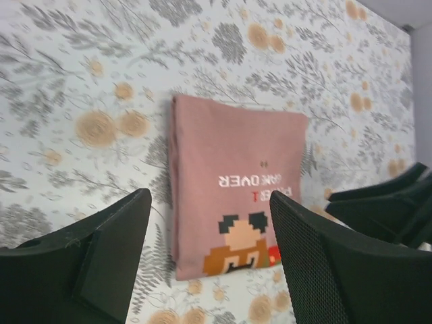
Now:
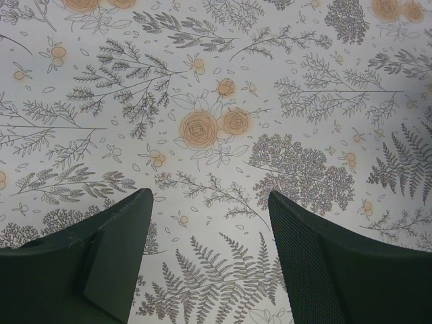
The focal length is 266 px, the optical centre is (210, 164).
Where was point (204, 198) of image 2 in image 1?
[102, 195]
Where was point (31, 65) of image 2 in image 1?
out of view
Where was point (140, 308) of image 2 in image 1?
hidden
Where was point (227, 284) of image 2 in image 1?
hidden
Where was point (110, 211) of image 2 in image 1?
on the gripper
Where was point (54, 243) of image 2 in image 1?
on the gripper
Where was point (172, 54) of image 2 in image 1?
[68, 54]
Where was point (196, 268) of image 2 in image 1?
hidden
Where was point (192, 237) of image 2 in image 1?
hidden
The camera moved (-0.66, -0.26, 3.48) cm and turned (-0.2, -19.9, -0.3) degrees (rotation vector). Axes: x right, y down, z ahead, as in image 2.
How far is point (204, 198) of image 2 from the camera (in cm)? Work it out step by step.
Match in image 1: (102, 195)
Lens distortion: small
Corrected for the turn = (102, 195) rotated by (0.2, 19.9, 0.3) degrees = (200, 192)
Parallax in y = 192 − 198 = -6 px, too small to triangulate
Estimated depth ≈ 27.1 cm
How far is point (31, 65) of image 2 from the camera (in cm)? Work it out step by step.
Match in image 1: out of view, so can't triangulate
Estimated depth ≈ 25.2 cm
